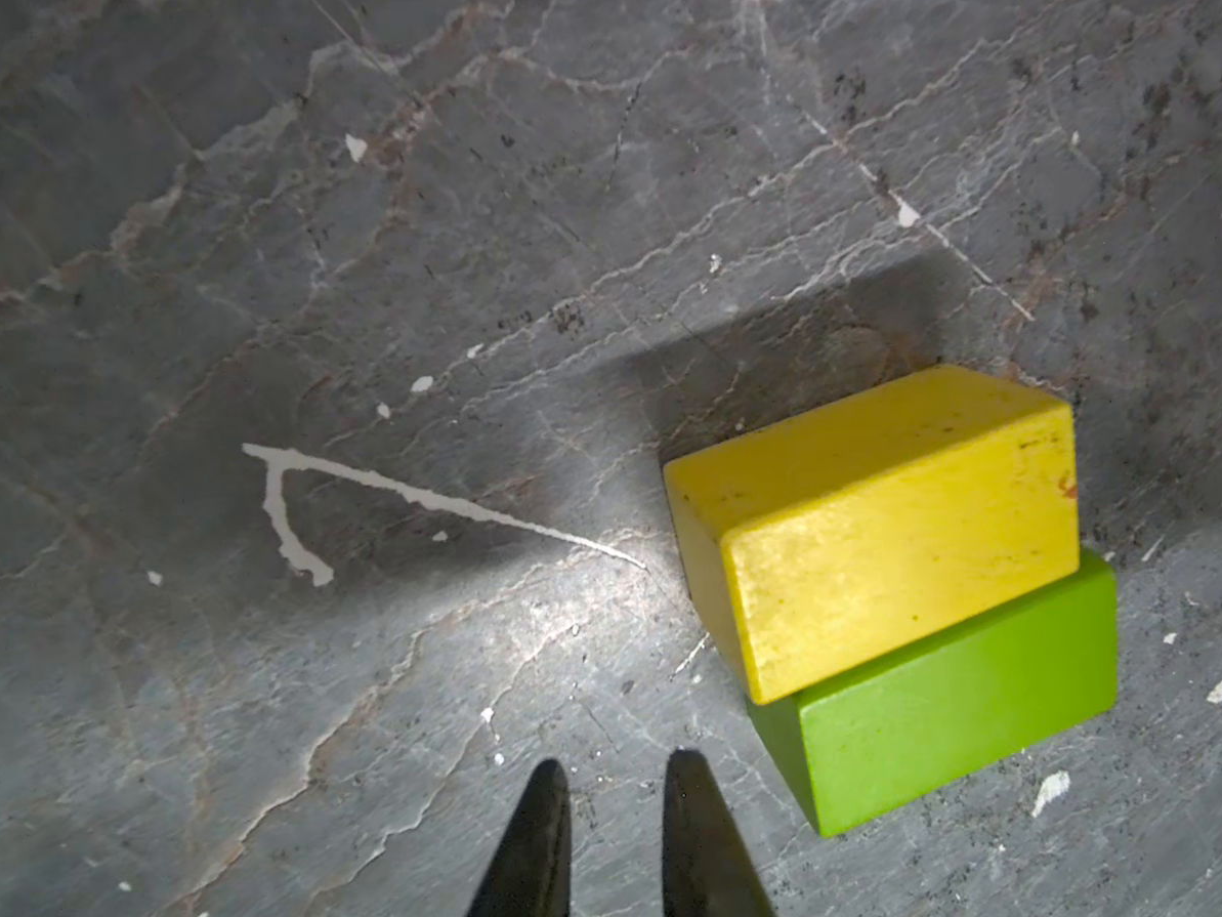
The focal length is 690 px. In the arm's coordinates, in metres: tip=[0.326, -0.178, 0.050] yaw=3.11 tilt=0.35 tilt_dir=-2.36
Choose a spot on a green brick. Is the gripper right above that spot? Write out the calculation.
Green brick: pixel (945, 699)
Spot straight below the gripper: (571, 662)
Offset right in the picture ≈ 0.057 m
Offset up in the picture ≈ 0.004 m
Picture right, in the arm's axes = (cos(yaw), sin(yaw)) = (cos(3.11), sin(3.11)) = (-1.000, 0.032)
Picture up, in the arm's axes = (-sin(yaw), cos(yaw)) = (-0.032, -1.000)
Move = offset right × picture right + offset up × picture up = 0.057 × (-1.000, 0.032) + 0.004 × (-0.032, -1.000) = (-0.057, -0.002) m
Goal = tip + move = (0.326, -0.178) + (-0.057, -0.002) = (0.269, -0.180) m
Distance to move = √((-0.057)² + (-0.002)²) = 0.057 m
Lined up (within 0.02 m)? 0.057 ≥ 0.02, so no
